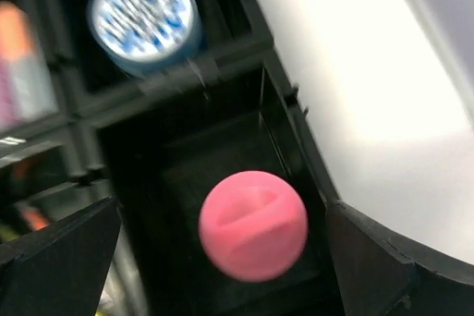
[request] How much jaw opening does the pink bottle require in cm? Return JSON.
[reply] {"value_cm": 4.2}
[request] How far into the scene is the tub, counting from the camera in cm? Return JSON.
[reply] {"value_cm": 21.9}
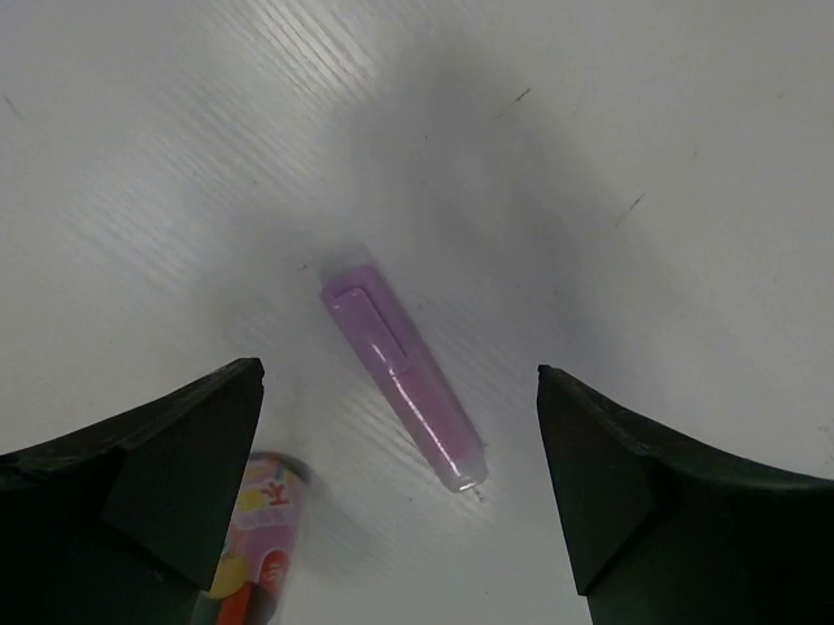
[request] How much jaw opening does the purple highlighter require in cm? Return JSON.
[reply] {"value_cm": 2.8}
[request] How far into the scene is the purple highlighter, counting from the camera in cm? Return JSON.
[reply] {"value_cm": 23.5}
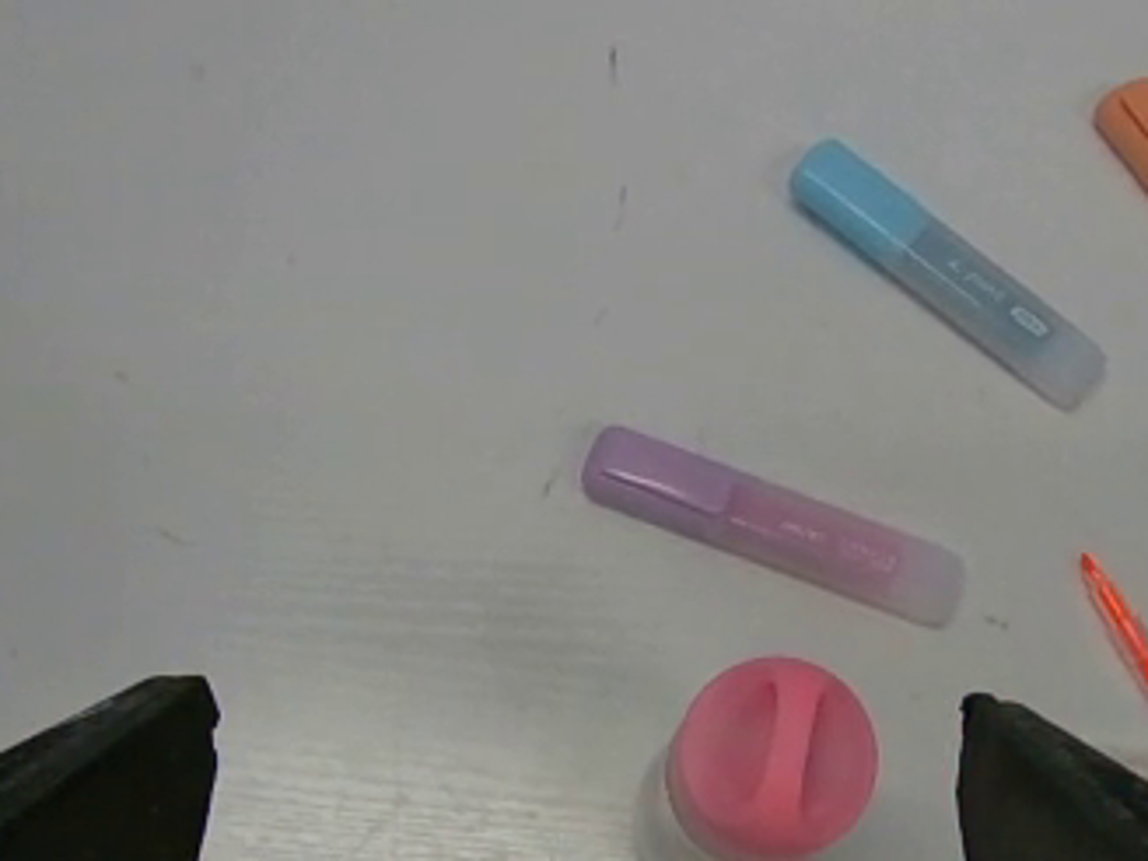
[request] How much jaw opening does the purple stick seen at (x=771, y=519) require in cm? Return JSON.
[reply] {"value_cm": 2.5}
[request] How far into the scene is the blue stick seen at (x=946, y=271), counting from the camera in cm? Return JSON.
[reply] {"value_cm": 44.0}
